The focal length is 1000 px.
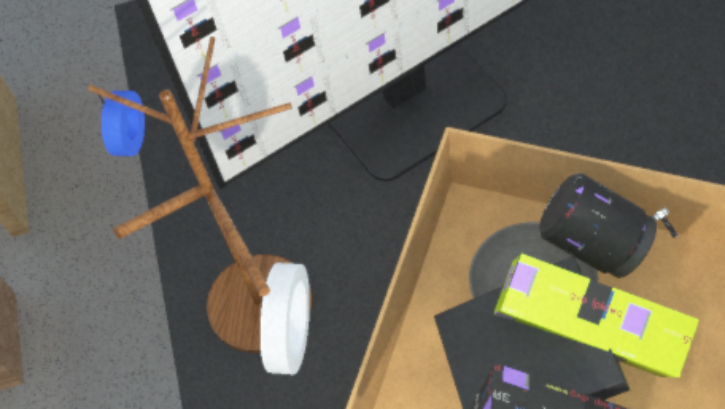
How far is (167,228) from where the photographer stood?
4.417 ft

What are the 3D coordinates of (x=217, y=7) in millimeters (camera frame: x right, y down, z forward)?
(-150, -203, 1049)

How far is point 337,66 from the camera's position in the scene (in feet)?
4.059

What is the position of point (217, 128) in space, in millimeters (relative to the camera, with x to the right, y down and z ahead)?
(-137, -71, 948)

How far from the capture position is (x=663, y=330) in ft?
3.510

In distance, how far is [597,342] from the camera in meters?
1.069

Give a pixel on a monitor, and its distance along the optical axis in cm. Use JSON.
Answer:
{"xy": [361, 8], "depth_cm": 118.7}

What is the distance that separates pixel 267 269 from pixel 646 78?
577mm

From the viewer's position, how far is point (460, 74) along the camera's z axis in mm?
1414

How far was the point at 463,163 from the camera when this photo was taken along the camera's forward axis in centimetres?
128.4

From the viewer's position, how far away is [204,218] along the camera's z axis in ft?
4.423

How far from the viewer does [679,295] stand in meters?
1.217
